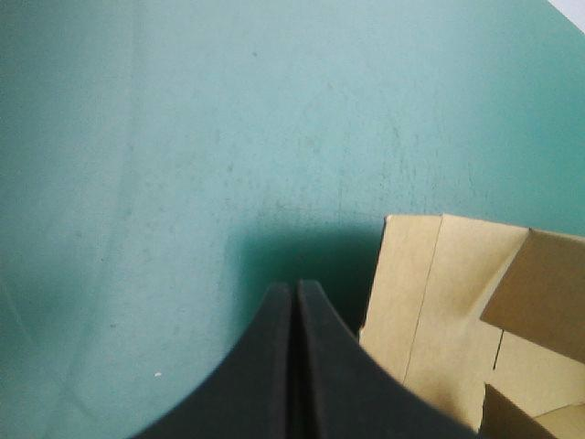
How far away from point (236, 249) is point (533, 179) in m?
0.373

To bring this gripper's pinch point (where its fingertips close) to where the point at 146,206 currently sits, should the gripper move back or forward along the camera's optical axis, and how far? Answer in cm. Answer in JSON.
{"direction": "forward", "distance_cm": 14.1}

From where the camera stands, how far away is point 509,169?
0.479m

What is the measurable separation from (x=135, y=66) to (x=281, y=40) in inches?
4.38

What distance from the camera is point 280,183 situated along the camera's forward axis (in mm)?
315

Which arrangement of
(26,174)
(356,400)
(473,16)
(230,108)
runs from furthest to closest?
(473,16), (230,108), (26,174), (356,400)

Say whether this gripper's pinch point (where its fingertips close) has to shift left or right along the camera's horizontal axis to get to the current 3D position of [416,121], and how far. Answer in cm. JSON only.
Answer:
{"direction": "right", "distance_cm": 11.2}

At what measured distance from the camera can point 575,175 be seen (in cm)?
55.5

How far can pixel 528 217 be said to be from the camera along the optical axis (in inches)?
19.27

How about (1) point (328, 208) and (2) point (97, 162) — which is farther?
(1) point (328, 208)

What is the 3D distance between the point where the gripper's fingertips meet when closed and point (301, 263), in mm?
198

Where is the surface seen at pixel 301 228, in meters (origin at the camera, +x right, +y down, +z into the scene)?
(0.009, 0.022, 0.321)

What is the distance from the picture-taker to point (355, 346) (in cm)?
8.6

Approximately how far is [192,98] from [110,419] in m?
0.187

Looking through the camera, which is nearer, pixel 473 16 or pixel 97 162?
pixel 97 162

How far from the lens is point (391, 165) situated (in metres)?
0.381

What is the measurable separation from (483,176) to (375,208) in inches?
6.12

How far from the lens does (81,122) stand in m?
0.246

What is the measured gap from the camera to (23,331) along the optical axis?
0.220 meters

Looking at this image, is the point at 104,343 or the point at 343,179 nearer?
the point at 104,343

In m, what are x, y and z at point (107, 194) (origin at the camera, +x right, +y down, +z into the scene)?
(-0.100, -0.001, 0.249)

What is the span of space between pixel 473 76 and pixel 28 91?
40.0cm

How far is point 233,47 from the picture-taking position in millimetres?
306

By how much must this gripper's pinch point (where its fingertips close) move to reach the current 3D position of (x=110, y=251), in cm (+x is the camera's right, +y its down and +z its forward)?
(-9.9, -0.2, 12.7)

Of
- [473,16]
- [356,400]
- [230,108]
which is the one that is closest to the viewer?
[356,400]

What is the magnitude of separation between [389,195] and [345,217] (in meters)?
0.054

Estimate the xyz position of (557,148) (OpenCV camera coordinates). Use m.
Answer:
(0.314, -0.057, 0.536)
